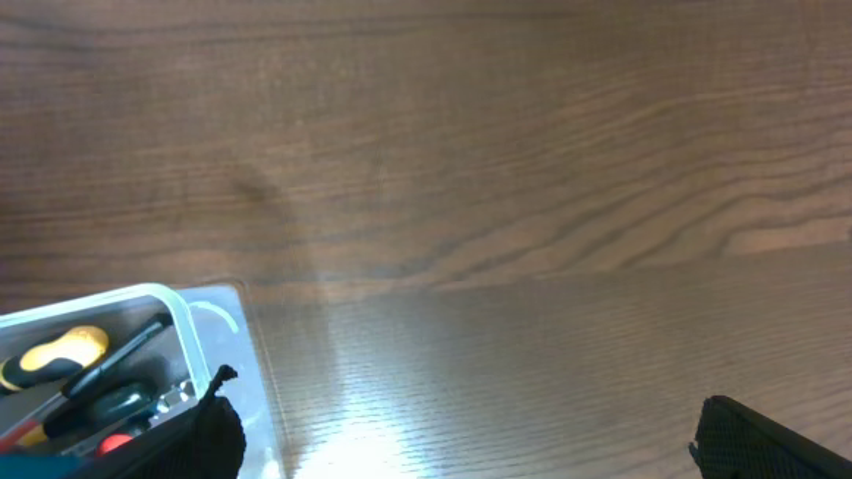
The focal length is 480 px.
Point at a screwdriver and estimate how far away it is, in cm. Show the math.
Pixel: (60, 358)
Edge pixels: (43, 344), (59, 378)
Size in pixels = √((59 − 43)² + (378 − 344)²) = 38 px
Real size ≈ 2.6 cm
Depth = focal length × real size / size in pixels = 480 × 2.6 / 38 = 32.8 cm
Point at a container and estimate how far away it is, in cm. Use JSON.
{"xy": [210, 343], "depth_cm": 35.0}
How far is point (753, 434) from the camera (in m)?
0.078
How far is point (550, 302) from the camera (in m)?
0.357
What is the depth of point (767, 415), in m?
0.368
